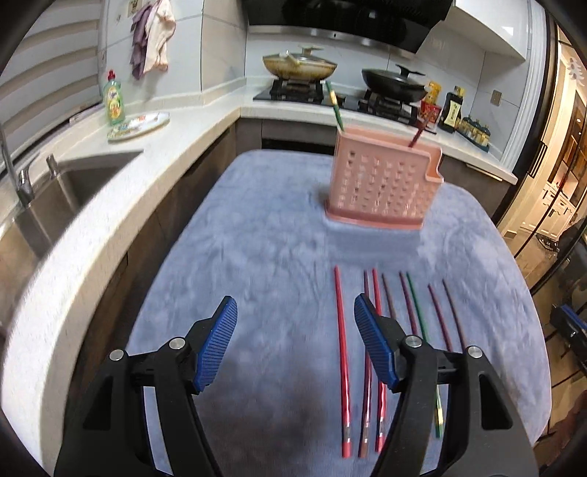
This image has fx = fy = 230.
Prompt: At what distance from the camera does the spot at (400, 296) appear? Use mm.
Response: 270 millimeters

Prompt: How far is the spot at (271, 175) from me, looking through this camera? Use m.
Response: 0.457 meters

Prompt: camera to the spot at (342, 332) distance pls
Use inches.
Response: 9.2 inches

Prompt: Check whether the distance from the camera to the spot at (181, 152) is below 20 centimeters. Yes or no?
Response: No

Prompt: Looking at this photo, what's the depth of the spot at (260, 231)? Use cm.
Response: 33.8 centimeters

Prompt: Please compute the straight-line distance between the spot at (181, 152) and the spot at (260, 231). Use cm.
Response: 22.7 centimeters

